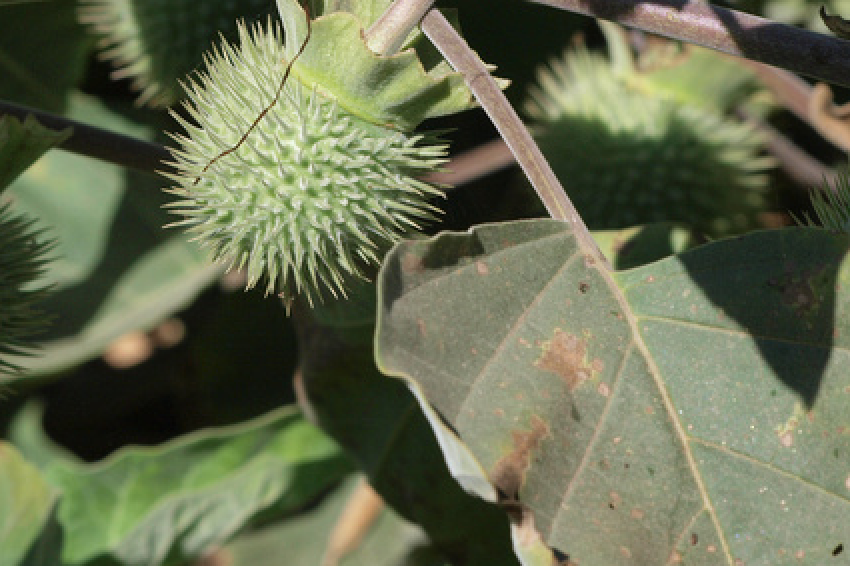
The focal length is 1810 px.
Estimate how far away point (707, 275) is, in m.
0.21
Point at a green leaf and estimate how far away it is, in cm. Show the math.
Location: (105, 251)
Edge pixels: (97, 103), (103, 351)
Apparent size = sqrt((103 - 97)^2 + (351 - 103)^2) = 248 px
Actual size: about 4.6 cm
Distance = focal length * actual size / apparent size = 1810 * 4.6 / 248 = 33.6 cm
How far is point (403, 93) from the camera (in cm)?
20.3
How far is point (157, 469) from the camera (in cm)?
30.0
